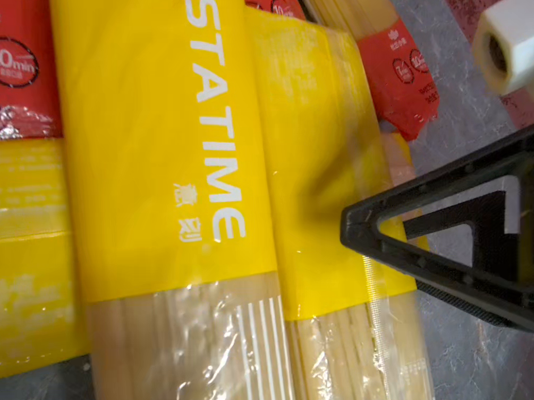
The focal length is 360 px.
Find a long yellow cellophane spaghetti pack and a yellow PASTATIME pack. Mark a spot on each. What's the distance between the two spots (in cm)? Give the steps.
Long yellow cellophane spaghetti pack: at (163, 144), depth ≈ 13.2 cm
Yellow PASTATIME pack: at (152, 46), depth ≈ 13.5 cm
Offset across the image ≈ 3.5 cm
Depth offset = 13.5 − 13.2 = 0.3 cm
Total distance = √(offset across the image² + depth offset²) = √(3.5² + 0.3²) = 3.5 cm
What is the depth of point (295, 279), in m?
0.162
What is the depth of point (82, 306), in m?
0.140
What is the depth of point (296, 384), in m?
0.155
